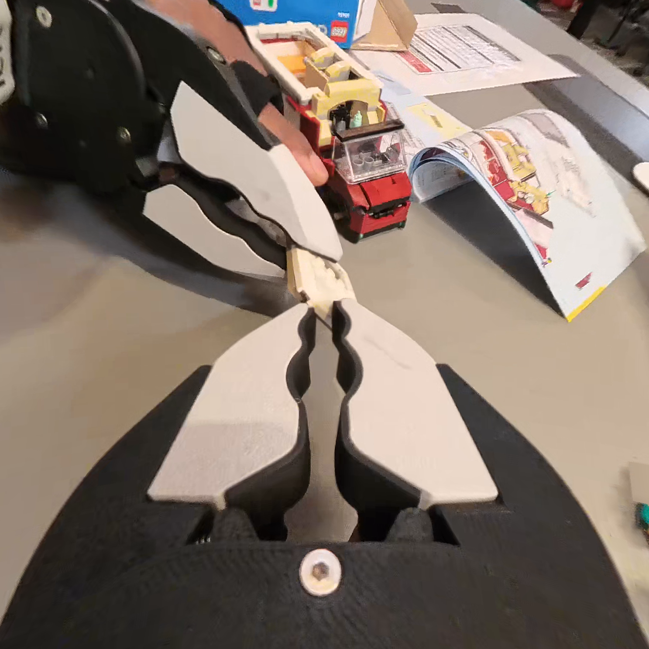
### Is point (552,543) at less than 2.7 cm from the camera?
no

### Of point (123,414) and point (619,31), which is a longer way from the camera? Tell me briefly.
Point (619,31).

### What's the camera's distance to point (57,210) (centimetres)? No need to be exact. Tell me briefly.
Estimated at 24 cm.

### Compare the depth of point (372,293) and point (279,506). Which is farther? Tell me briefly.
It's point (372,293).

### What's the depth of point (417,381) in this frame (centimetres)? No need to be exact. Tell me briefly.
The camera is 9 cm from point (417,381).

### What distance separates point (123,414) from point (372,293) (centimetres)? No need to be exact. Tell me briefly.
About 16 cm, straight-line.

